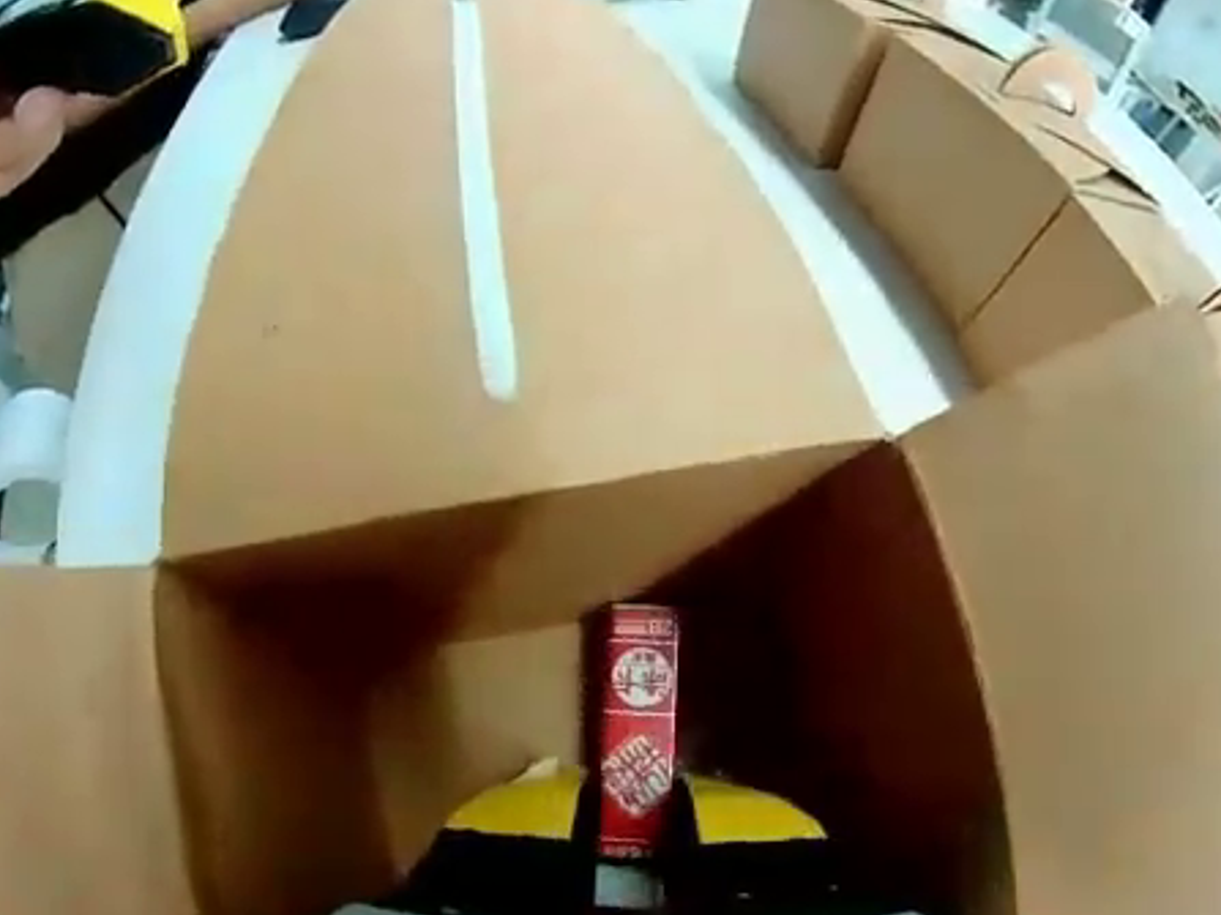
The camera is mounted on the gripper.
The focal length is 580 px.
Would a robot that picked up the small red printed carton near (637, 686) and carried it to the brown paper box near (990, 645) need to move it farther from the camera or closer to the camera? Closer.
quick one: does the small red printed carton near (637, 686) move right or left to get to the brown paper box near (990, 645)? Right.
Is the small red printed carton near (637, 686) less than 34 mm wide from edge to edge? Yes.
